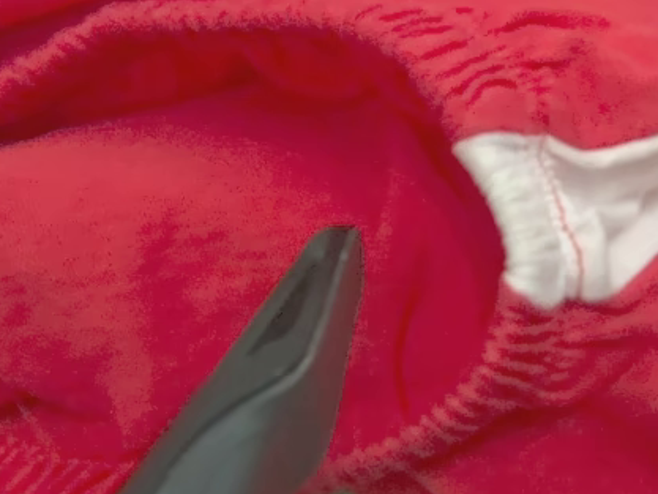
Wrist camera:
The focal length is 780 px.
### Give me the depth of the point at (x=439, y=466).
About 11.3 cm

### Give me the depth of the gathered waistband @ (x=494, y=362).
About 10.3 cm

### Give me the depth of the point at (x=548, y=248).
About 10.0 cm

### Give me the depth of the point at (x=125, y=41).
About 12.7 cm

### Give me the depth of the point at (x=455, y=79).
About 10.3 cm

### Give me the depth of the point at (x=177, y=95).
About 13.7 cm

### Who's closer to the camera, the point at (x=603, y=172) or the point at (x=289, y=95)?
The point at (x=603, y=172)

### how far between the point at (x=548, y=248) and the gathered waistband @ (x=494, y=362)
About 1.7 cm

